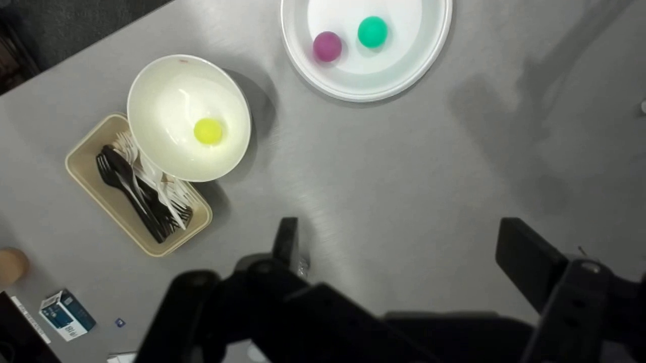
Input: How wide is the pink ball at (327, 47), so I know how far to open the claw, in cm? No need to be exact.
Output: Around 4cm
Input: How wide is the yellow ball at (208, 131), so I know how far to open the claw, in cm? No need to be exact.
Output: Around 4cm
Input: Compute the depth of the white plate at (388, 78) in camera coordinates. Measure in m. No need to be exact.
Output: Around 0.52m
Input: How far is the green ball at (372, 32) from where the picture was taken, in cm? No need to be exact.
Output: Around 48cm
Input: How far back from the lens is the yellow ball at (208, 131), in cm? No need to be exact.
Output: Around 55cm
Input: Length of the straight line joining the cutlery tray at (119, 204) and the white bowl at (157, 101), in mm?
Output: Around 204mm
